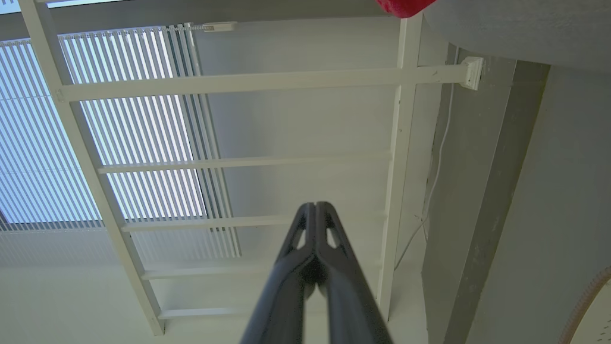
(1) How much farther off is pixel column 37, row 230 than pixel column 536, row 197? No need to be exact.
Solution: 546 millimeters farther.
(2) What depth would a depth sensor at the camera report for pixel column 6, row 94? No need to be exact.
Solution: 914 millimeters.
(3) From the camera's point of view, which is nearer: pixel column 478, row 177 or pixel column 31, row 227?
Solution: Pixel column 478, row 177 is nearer the lens.
